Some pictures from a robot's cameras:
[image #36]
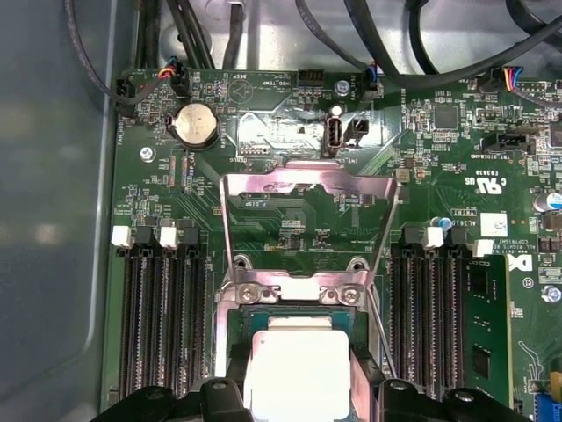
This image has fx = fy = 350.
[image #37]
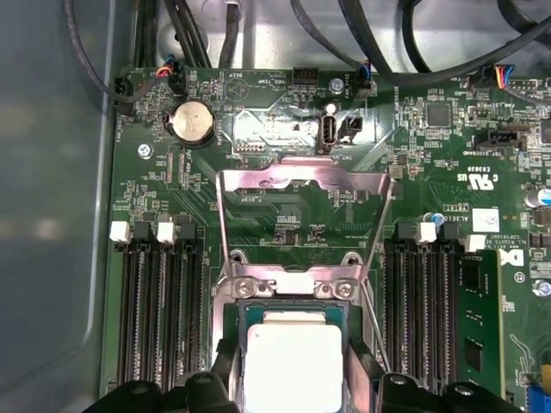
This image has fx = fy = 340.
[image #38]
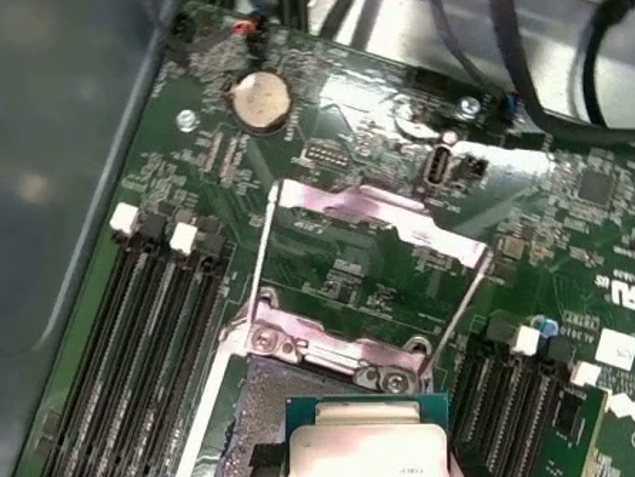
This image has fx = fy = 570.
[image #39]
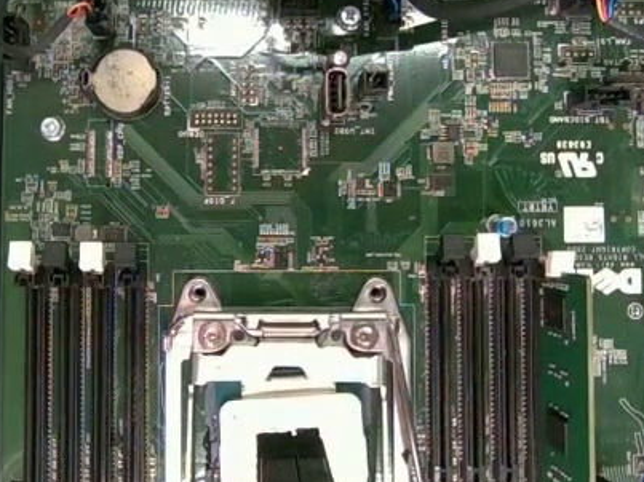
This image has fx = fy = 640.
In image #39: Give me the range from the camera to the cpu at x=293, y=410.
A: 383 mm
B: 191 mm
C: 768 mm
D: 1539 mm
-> B: 191 mm
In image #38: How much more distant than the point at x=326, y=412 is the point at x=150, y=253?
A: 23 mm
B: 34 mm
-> B: 34 mm
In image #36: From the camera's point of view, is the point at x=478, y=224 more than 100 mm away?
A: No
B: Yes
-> B: Yes
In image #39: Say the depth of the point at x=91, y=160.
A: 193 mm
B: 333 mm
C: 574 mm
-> A: 193 mm
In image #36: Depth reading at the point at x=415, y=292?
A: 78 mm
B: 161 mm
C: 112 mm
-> B: 161 mm
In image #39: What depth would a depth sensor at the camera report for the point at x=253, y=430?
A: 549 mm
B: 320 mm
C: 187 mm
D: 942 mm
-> C: 187 mm
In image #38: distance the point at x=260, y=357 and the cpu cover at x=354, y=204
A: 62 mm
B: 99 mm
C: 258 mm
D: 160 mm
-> A: 62 mm
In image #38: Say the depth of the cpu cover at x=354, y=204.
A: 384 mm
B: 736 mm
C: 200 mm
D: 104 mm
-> C: 200 mm
